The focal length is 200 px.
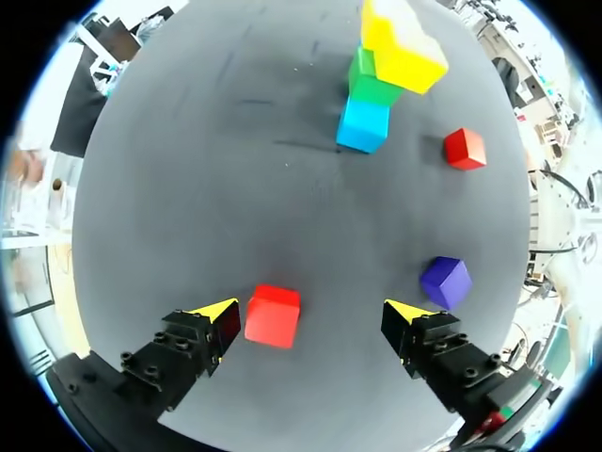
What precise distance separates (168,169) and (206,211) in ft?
0.182

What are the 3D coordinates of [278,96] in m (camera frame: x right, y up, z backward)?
(-0.026, 0.112, -0.137)

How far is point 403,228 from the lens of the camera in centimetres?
14.5

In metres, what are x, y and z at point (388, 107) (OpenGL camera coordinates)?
(0.055, 0.086, -0.112)

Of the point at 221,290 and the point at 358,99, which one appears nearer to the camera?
the point at 358,99

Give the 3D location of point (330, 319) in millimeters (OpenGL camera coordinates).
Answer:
(16, -69, -141)

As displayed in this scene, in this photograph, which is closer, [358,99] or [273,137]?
[358,99]

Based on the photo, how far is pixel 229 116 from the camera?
5.29 inches

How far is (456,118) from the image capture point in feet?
0.495

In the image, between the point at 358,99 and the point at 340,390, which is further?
the point at 340,390

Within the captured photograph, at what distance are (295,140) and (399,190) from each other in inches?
3.53

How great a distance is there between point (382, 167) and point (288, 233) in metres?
0.089

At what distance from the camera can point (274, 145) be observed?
0.451ft

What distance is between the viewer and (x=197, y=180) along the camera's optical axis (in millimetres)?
133

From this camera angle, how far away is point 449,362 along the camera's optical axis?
4.3 cm

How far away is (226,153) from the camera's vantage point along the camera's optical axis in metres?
0.135

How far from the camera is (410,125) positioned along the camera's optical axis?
5.74 inches

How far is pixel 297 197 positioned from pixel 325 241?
1.47 inches

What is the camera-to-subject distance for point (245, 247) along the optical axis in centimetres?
13.6

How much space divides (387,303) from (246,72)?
8.58 inches

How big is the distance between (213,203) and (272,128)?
73 millimetres
